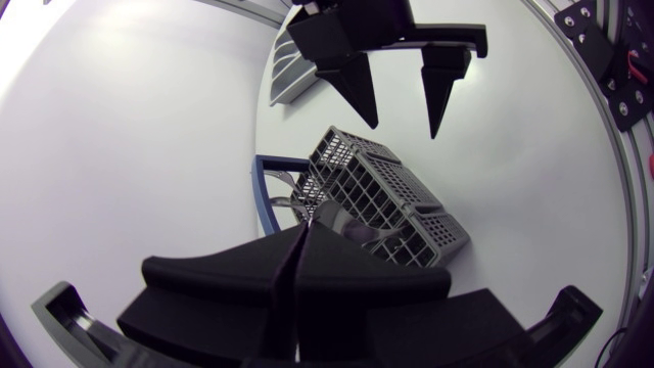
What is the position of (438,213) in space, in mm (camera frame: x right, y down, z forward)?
(155, 59, 263)

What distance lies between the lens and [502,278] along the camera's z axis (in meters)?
0.19

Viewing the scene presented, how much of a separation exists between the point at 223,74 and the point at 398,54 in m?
0.79

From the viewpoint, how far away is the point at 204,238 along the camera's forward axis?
0.65 metres

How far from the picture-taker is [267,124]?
795 mm

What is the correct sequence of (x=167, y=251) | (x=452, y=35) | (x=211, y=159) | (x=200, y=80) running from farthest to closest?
1. (x=200, y=80)
2. (x=211, y=159)
3. (x=167, y=251)
4. (x=452, y=35)

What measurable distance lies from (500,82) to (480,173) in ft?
0.42

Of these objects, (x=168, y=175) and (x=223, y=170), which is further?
(x=223, y=170)

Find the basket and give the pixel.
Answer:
[383,199]

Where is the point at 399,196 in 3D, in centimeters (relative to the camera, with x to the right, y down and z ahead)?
(7.9, 2.9, 21.5)

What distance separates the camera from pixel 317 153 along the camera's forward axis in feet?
1.03

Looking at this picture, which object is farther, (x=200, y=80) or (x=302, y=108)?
(x=200, y=80)

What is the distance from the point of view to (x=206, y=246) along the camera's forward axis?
2.103 ft

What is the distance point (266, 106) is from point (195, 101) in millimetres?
281

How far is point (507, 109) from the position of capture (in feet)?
0.71

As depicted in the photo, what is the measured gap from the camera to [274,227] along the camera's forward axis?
0.649 feet

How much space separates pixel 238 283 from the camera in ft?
0.12

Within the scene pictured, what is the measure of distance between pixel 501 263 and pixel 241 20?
143.5cm
